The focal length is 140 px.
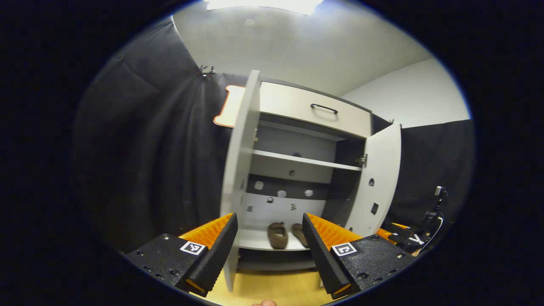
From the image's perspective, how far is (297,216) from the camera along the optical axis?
712 millimetres

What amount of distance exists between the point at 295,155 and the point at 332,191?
0.317 m

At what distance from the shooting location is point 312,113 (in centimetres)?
43.6

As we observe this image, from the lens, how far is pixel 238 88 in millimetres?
692

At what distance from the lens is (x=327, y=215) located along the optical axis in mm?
649

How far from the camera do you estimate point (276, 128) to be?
2.305ft

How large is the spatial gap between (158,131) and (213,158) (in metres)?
0.344

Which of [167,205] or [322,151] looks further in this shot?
[322,151]

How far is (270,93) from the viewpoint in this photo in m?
0.425

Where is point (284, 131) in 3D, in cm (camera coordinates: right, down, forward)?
(6.6, -13.9, 71.0)

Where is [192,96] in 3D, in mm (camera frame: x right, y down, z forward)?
(-450, -369, 601)

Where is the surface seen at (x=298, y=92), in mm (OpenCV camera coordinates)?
(94, -252, 432)

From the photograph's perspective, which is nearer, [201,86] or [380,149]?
[380,149]

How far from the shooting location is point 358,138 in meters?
0.501

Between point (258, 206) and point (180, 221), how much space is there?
473 mm

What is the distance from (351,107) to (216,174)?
2.427 ft

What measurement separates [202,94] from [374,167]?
3.191 feet

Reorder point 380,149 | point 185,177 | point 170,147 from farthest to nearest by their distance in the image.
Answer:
point 185,177 > point 170,147 > point 380,149

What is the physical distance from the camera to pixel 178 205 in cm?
55.5

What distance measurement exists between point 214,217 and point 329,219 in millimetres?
650

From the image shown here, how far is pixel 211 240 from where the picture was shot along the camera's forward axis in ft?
0.279

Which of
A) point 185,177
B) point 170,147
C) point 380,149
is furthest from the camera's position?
point 185,177

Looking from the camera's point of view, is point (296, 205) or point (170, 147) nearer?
point (170, 147)
